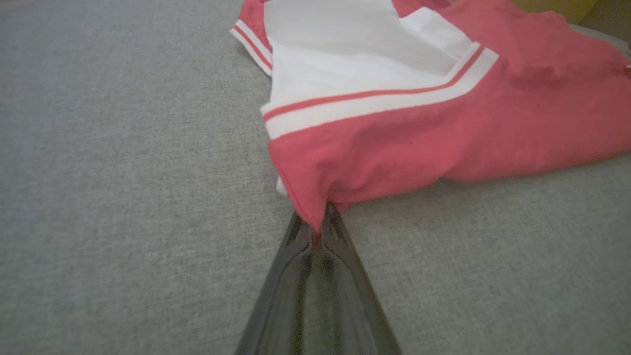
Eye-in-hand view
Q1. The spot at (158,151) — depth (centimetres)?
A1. 11.1 cm

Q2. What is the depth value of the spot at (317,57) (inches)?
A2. 5.7 in

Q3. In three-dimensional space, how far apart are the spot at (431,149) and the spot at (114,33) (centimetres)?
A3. 22.6 cm

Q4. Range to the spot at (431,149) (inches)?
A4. 4.1 in

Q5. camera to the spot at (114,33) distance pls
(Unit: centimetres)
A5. 16.6 cm

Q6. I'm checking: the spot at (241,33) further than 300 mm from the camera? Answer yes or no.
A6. no

